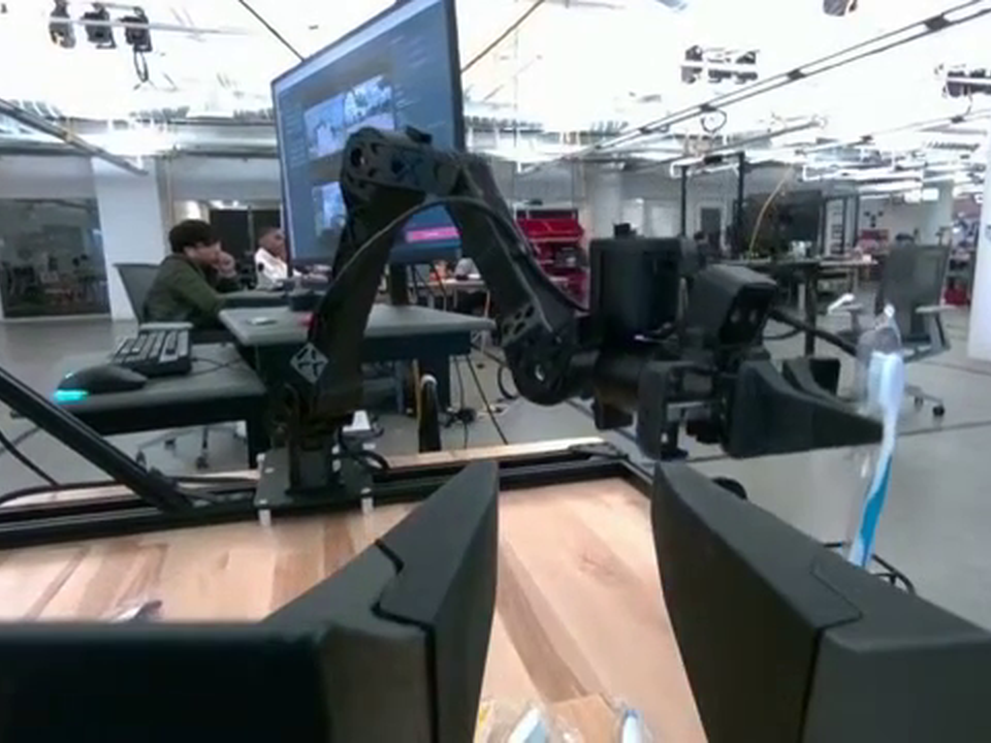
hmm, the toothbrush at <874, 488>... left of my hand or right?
The lateral correction needed for the toothbrush at <874, 488> is to the right.
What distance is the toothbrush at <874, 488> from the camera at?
The toothbrush at <874, 488> sits 0.352 metres from the camera.
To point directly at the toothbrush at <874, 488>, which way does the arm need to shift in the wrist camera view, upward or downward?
Going by the hand-eye camera, the hand must shift toward the toothbrush at <874, 488> down.
